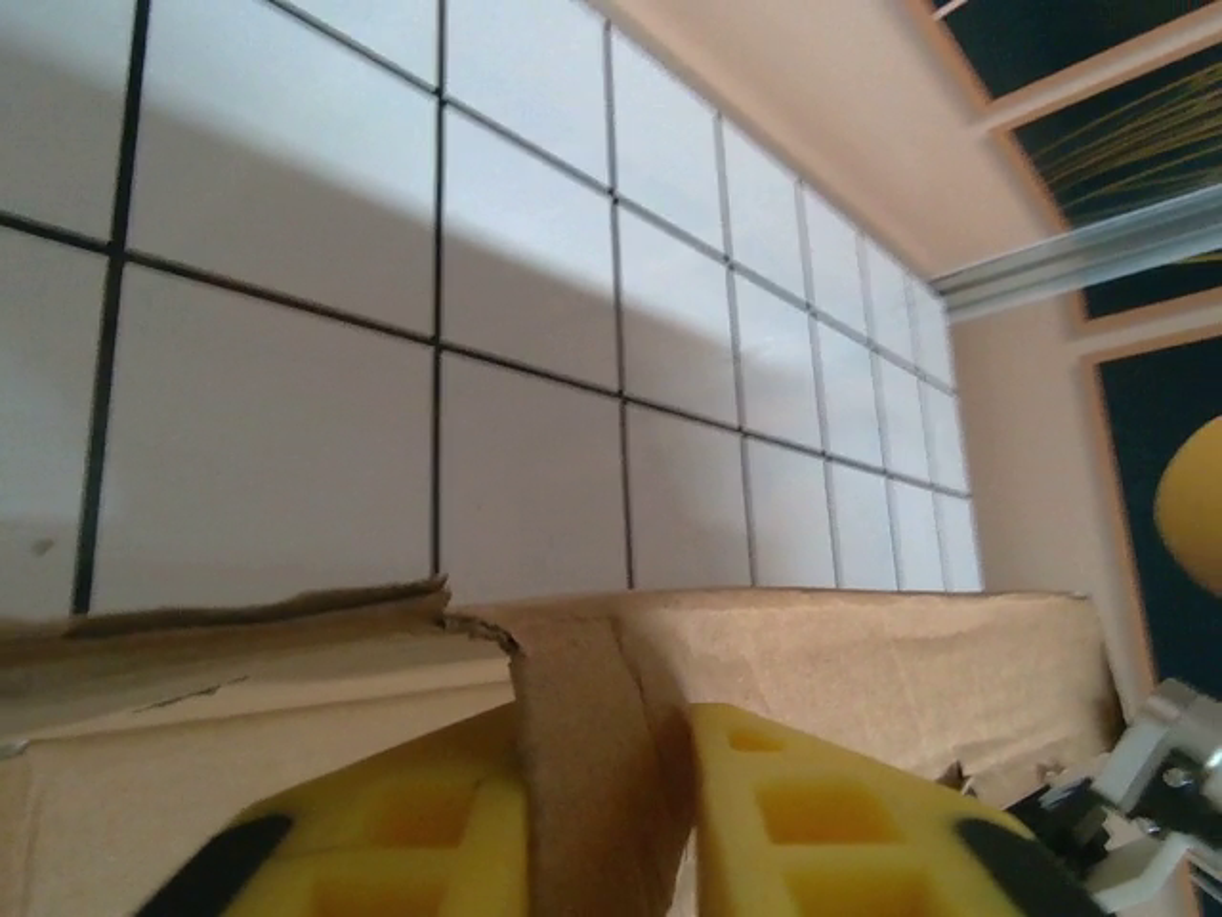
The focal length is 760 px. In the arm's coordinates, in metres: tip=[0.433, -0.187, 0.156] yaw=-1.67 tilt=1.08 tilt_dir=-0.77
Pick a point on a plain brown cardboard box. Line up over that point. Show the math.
Plain brown cardboard box: pixel (155, 721)
Going straight down, the gripper lands at: (174, 715)
Offset right in the image ~ -0.004 m
Offset up in the image ~ -0.001 m
Image right, in the arm's axes = (cos(yaw), sin(yaw)) = (cos(-1.67), sin(-1.67)) = (-0.099, -0.995)
Image up, in the arm's axes = (-sin(yaw), cos(yaw)) = (0.995, -0.099)
Move = offset right * image right + offset up * image up = -0.004 * (-0.099, -0.995) + (-0.001) * (0.995, -0.099) = (-0.001, 0.004) m
New position = tip + move = (0.433, -0.187) + (-0.001, 0.004) = (0.432, -0.183) m
Length of the move = sqrt((-0.001)**2 + 0.004**2) = 0.004 m
Lined up before moving (within 0.02 m)? 0.004 < 0.02, so yes
